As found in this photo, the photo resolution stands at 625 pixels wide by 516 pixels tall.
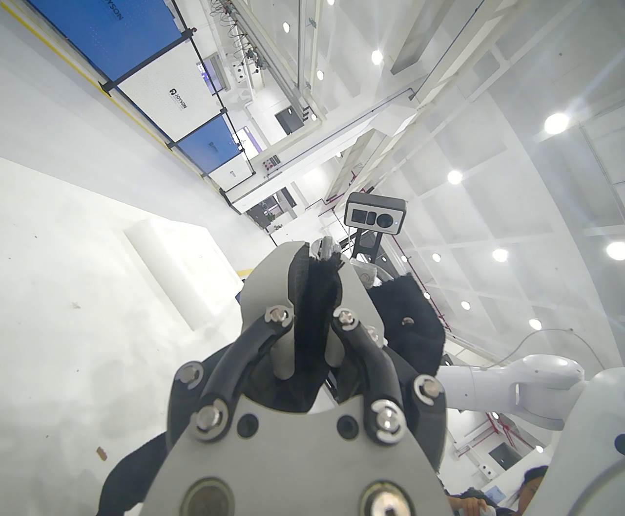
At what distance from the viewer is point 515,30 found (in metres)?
2.136

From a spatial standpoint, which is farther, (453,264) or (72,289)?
(453,264)

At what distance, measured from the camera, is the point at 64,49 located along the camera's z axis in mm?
1772

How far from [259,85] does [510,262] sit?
6.879m

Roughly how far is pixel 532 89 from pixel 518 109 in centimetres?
27.0

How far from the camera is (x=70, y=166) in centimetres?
128.9

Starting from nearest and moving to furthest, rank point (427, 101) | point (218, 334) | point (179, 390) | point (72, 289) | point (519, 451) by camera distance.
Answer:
point (179, 390) < point (72, 289) < point (218, 334) < point (427, 101) < point (519, 451)

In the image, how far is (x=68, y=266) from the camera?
0.765 ft

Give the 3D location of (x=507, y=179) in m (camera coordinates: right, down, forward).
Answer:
(3.009, -1.205, 3.195)

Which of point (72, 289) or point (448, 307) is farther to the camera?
point (448, 307)

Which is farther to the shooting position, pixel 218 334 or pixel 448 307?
pixel 448 307

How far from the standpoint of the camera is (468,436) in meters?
5.264

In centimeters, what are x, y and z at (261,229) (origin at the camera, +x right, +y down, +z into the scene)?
(-109.3, -98.1, 693.9)

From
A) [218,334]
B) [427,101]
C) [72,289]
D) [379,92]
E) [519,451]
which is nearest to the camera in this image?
[72,289]

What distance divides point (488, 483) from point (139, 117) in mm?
9227

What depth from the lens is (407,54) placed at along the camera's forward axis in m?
3.308

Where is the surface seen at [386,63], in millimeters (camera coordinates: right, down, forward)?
(1402, -3183, 3553)

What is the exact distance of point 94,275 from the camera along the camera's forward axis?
260mm

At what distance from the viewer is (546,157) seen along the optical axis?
8.496 ft

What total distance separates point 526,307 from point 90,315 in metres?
5.790

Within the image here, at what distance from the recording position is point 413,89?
371.4 cm

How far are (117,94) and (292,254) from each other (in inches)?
152.70

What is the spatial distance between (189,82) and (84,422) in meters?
4.107
